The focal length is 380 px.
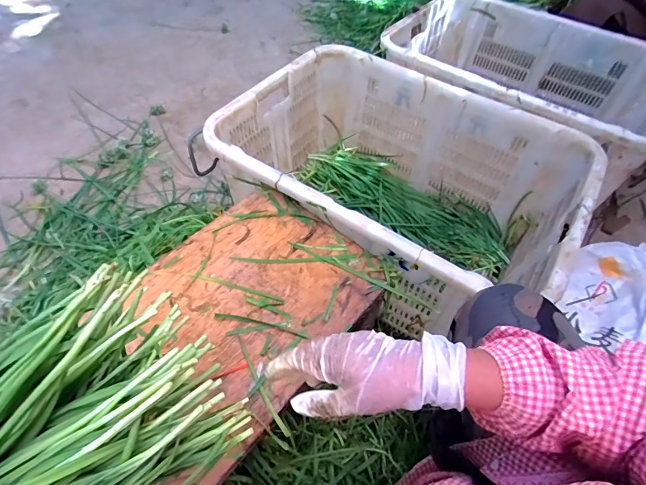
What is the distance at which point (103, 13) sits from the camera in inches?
63.06

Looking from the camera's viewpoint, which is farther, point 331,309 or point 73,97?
point 73,97

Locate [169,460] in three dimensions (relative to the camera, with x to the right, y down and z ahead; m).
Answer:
(-0.107, 0.151, 0.264)

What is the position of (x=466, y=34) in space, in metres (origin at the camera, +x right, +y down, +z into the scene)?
(0.422, -0.609, 1.119)

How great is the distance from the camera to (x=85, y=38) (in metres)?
1.49

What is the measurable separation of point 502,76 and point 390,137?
0.46 metres

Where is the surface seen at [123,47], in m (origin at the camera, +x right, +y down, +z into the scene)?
(-0.778, -0.762, 1.488)

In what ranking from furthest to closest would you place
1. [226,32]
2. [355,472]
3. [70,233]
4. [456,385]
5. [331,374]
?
[226,32] > [70,233] > [355,472] > [331,374] > [456,385]

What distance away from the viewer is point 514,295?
437 mm

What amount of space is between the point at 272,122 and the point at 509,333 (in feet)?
2.27

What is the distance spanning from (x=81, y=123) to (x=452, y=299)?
1221mm

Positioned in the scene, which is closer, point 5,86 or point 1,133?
point 1,133

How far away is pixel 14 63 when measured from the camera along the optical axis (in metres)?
1.36

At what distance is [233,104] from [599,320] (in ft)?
2.95

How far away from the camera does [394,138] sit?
967 millimetres

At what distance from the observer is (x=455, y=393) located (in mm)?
301

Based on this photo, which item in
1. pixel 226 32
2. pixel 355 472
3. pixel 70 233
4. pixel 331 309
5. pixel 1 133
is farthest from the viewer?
pixel 226 32

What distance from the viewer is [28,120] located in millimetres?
1196

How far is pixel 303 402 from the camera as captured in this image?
1.136ft

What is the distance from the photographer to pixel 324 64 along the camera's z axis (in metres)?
0.90

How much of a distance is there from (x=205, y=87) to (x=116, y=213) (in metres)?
0.58

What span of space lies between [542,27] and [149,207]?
1.13 meters

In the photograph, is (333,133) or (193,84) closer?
(333,133)
